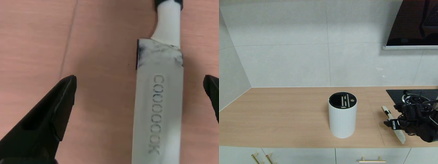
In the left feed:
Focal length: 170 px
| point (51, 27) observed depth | 214mm. |
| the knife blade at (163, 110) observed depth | 156mm. |
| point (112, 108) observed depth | 178mm. |
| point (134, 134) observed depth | 160mm. |
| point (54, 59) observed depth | 202mm. |
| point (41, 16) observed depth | 220mm. |
